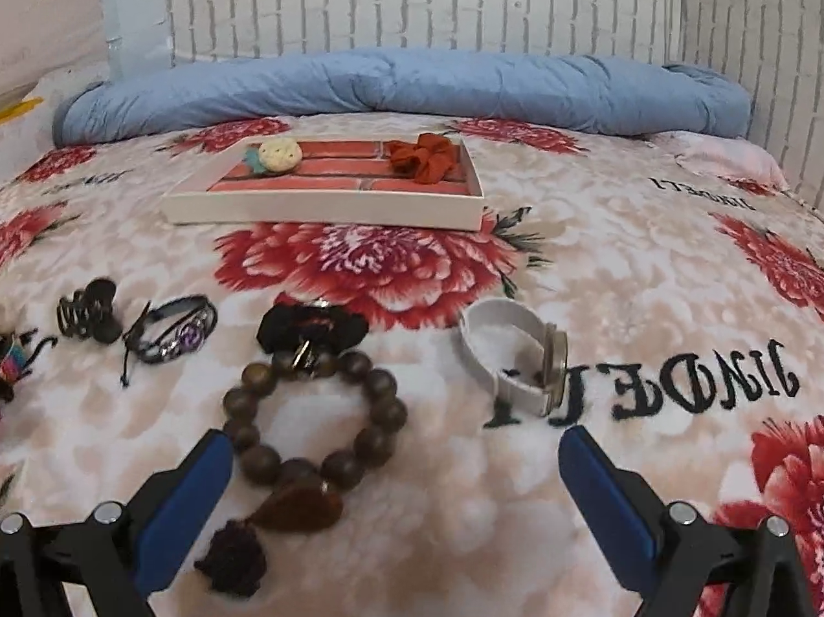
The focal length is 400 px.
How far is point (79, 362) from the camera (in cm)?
21.8
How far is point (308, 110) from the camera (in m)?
0.819
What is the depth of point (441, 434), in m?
0.191
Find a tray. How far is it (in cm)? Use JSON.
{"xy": [322, 205], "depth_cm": 35.8}
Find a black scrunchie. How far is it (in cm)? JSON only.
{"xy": [312, 325], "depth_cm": 21.9}
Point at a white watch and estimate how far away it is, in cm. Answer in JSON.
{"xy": [516, 361], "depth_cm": 23.6}
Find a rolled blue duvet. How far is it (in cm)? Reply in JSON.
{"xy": [393, 83], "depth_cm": 78.4}
